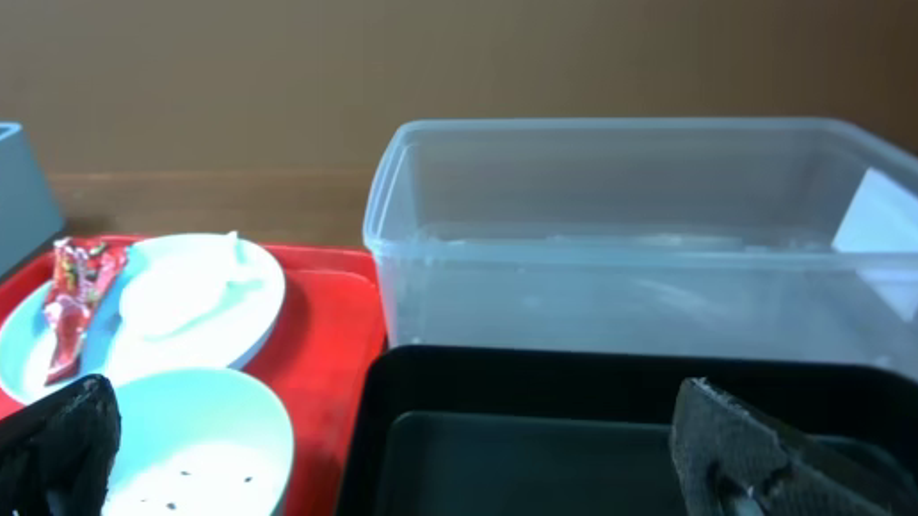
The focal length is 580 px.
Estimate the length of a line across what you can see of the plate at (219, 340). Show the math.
Physical size ~ 13.3 cm
Opposite edges: (96, 316), (283, 290)
Size in pixels = sqrt((283 - 96)**2 + (316 - 290)**2) = 189 px
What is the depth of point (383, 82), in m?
0.596
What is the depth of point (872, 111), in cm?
56.8
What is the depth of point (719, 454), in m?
0.082
